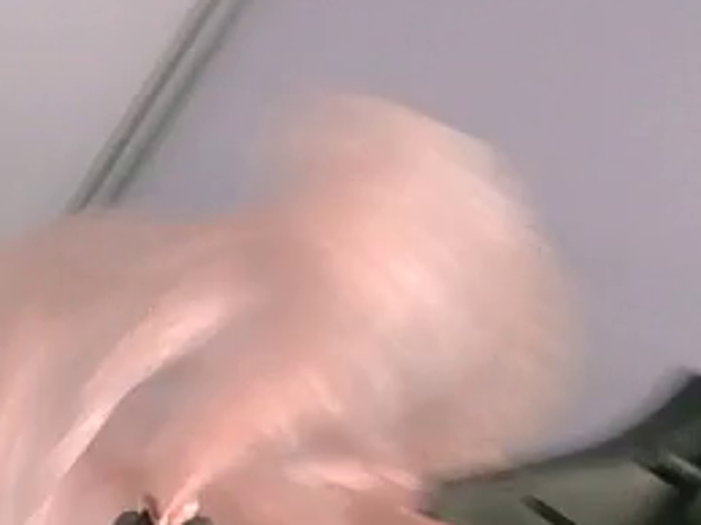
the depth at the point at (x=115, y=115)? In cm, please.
105.8
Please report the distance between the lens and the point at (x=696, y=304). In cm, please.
85.2
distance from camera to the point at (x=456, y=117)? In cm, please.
94.2
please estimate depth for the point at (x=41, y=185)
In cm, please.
104.8
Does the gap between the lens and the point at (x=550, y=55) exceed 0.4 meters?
Yes
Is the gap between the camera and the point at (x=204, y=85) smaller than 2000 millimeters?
Yes
